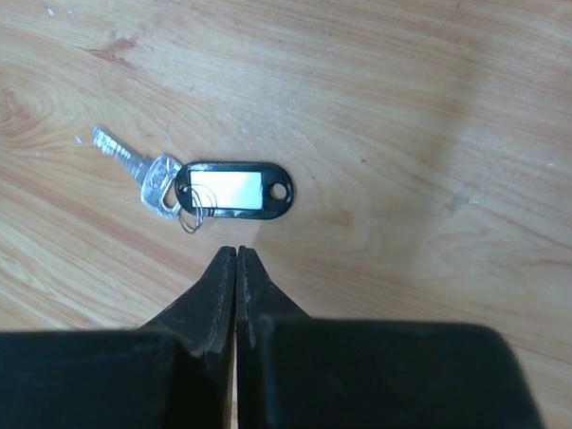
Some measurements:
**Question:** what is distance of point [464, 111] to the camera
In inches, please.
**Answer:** 5.1 in

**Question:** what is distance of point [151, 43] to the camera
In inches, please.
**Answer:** 5.9 in

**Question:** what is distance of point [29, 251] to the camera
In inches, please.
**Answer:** 7.9 in

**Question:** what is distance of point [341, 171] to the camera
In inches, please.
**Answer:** 5.7 in

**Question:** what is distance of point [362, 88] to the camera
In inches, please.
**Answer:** 5.4 in

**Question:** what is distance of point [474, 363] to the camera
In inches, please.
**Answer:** 1.4 in

